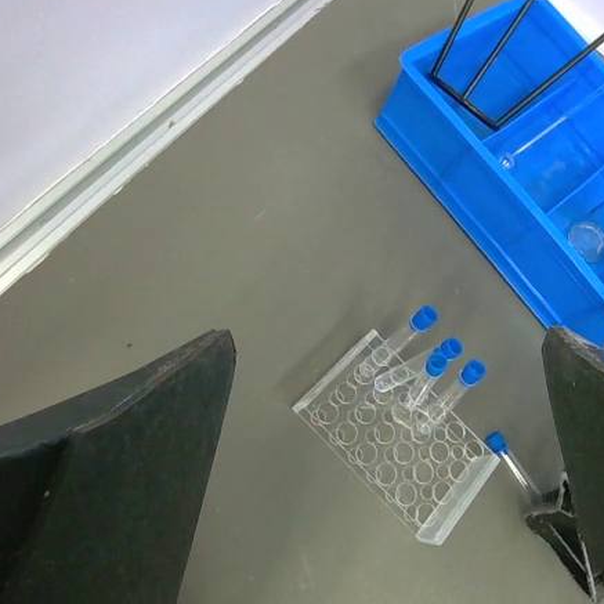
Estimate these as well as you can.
Q1. If you cut the photo in half but wanted to keep the test tube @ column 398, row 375, which half would you keep, left or right?
A1. right

Q2. Left or right: which direction should I push the test tube to widen its gap from the photo's centre line?
A2. right

